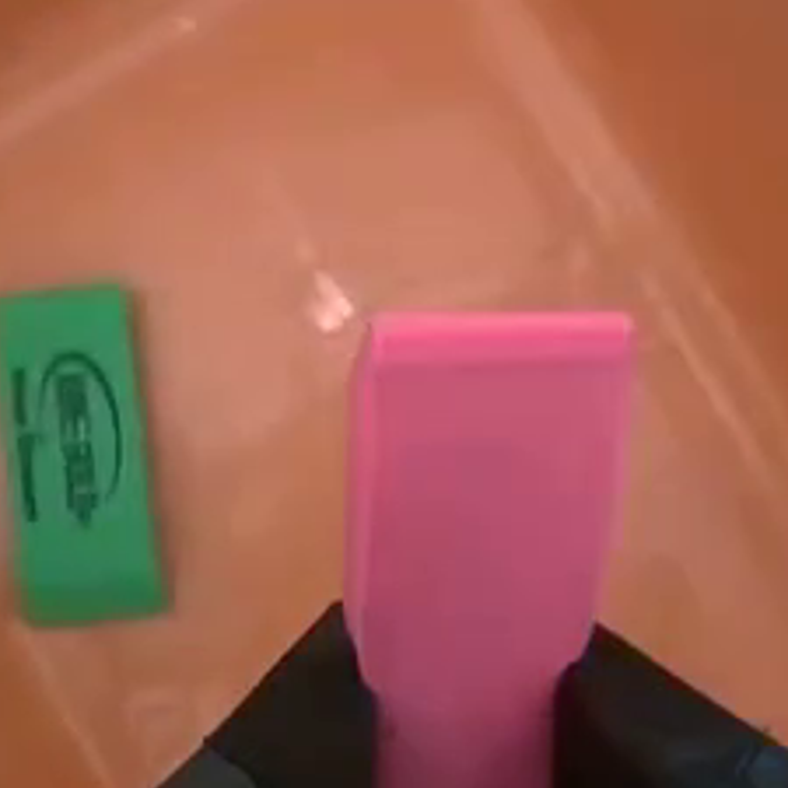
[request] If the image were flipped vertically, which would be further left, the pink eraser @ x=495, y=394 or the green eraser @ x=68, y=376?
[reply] The green eraser
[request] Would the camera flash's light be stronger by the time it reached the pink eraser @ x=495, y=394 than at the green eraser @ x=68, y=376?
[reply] Yes
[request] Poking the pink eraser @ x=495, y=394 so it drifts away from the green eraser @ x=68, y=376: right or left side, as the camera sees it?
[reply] Left
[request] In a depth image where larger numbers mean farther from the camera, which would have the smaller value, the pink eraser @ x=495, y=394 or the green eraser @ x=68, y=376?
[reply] The pink eraser
